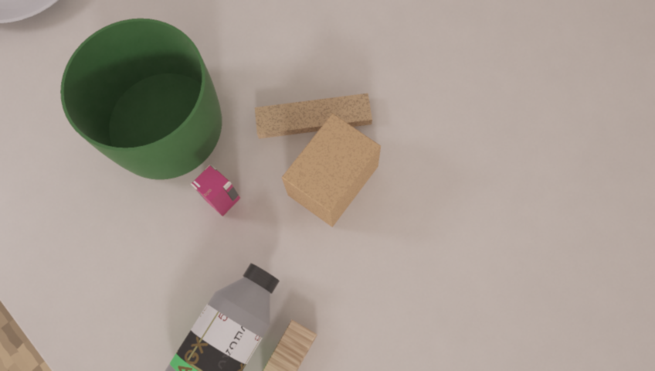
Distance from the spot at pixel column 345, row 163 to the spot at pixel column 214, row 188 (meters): 0.115
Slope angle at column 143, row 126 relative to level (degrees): 0
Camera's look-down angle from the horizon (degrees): 73
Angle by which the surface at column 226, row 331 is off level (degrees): 9
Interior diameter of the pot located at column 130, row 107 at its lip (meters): 0.118
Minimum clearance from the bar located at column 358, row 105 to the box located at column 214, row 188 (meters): 0.055
